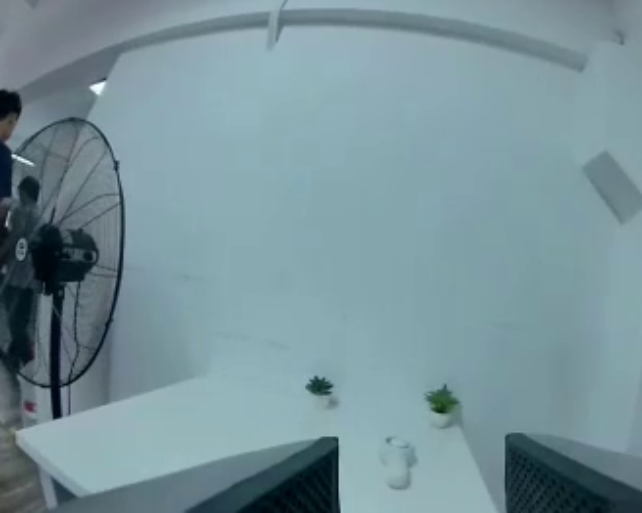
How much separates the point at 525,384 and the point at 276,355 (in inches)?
28.60

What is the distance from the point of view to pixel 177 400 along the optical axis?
0.67 metres

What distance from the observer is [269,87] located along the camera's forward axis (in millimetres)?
1066

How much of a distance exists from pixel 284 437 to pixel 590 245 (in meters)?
0.99

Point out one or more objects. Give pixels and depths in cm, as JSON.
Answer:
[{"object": "hand fan", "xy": [396, 463], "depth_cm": 42.4}]

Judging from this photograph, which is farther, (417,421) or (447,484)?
(417,421)

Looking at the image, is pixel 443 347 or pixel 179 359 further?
pixel 179 359

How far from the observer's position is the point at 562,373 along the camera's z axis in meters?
0.61

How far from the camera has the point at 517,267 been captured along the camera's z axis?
0.71m

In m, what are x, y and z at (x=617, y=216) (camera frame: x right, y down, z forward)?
(0.909, -0.168, 0.630)

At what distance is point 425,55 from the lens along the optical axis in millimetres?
937

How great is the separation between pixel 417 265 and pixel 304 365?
43.0cm

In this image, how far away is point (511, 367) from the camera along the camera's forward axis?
659mm

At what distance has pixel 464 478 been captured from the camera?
15.80 inches

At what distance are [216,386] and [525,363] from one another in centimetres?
87.4

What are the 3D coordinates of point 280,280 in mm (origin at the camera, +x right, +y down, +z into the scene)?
(-118, 70, 894)

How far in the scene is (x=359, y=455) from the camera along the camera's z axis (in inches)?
19.79

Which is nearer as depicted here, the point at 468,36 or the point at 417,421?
the point at 417,421
